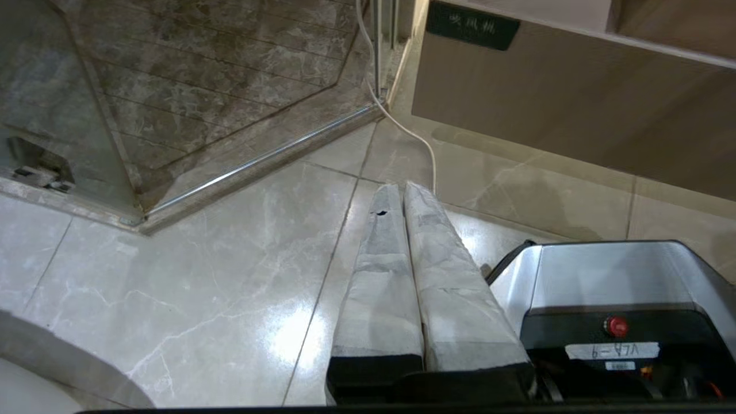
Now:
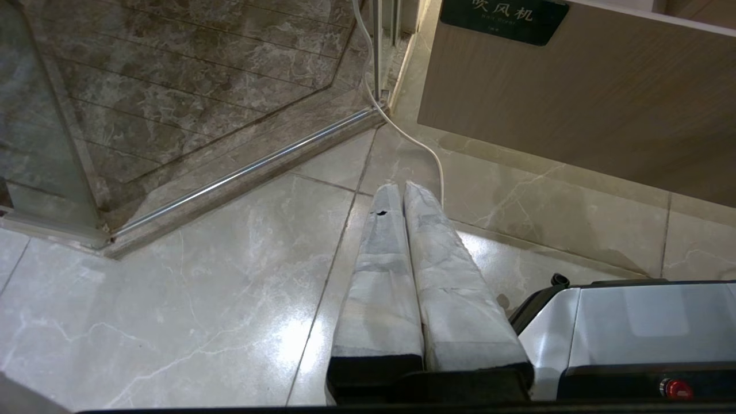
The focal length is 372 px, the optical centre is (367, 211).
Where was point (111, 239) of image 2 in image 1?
[145, 217]
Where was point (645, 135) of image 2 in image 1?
[595, 123]
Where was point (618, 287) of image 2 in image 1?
[573, 245]
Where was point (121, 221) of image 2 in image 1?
[152, 202]
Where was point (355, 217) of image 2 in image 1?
[358, 199]
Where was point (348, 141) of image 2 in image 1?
[352, 133]
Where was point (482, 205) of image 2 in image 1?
[470, 189]
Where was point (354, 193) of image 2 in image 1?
[357, 178]
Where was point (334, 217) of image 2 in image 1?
[340, 199]
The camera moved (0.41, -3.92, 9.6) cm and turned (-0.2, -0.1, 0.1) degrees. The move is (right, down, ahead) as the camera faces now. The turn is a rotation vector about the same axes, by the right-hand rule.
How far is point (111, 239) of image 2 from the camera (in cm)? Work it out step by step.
In image 1: (145, 217)
Lens distortion: small
With the camera's turn undone = (145, 217) rotated by (0.2, 0.1, -0.1) degrees = (146, 216)
Disparity in x = 146 − 111 = 35 px
Pixels from centre = 146 − 367 = -221 px
Depth = (focal length × move right − pixels from centre × move ahead) ÷ disparity = (372 × 0.41 − (-221) × 9.6) ÷ 35 = (152.52 − (-2121.6)) ÷ 35 = 2274.12 ÷ 35 = 65.0 cm
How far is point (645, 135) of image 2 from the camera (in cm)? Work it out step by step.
In image 1: (595, 123)
Lens distortion: small
With the camera's turn undone = (595, 123) rotated by (0.2, 0.1, -0.1) degrees = (596, 121)
Disparity in x = 596 − 645 = -49 px
Pixels from centre = 596 − 367 = 229 px
Depth = (focal length × move right − pixels from centre × move ahead) ÷ disparity = (372 × 0.41 − 229 × 9.6) ÷ (-49) = (152.52 − 2198.4) ÷ (-49) = -2045.88 ÷ (-49) = 41.8 cm
